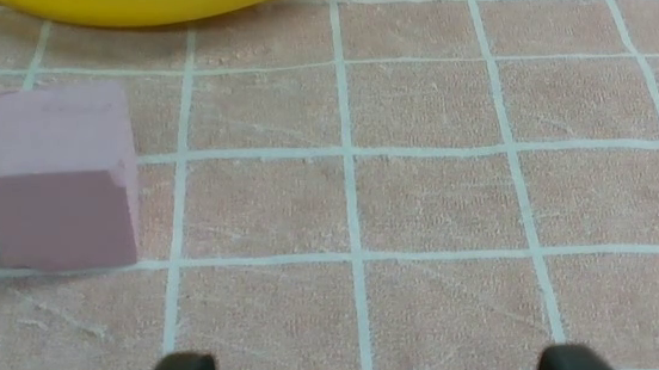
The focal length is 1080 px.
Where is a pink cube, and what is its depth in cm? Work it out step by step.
Location: (61, 158)
Edges: (52, 88), (67, 270)
Span in the image = √((67 − 52)² + (270 − 88)²) = 183 px
Physical span ≈ 4.7 cm
Distance from the camera = focal length × physical span / span in the image = 1080 × 4.7 / 183 = 27.7 cm
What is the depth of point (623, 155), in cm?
31.6
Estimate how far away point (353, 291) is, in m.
0.28
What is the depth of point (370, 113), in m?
0.33
